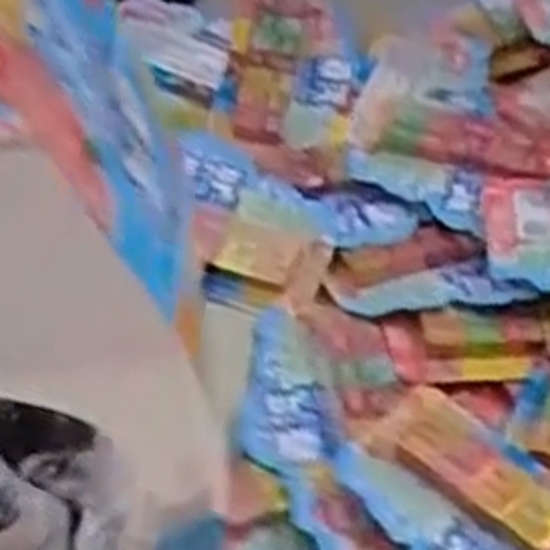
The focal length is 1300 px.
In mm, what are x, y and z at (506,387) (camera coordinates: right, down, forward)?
(98, 48, 551)

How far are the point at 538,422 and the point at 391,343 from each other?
0.075 m

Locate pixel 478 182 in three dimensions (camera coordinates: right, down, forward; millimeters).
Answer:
(97, -44, 623)

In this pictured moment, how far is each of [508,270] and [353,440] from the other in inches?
4.52

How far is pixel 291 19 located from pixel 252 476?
31.3 cm

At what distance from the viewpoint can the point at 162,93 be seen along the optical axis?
66.3 centimetres

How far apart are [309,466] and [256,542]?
1.45 inches

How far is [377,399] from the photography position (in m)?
0.526

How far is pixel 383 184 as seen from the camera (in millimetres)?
632

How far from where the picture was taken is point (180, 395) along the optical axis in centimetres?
59.9

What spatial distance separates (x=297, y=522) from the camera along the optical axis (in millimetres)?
499

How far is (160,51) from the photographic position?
0.715 metres

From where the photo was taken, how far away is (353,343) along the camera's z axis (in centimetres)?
56.8

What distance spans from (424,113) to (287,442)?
0.701 feet

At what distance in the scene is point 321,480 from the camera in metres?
0.505

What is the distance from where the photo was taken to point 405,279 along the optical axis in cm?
59.2

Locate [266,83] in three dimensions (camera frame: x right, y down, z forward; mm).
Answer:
(-4, -103, 698)
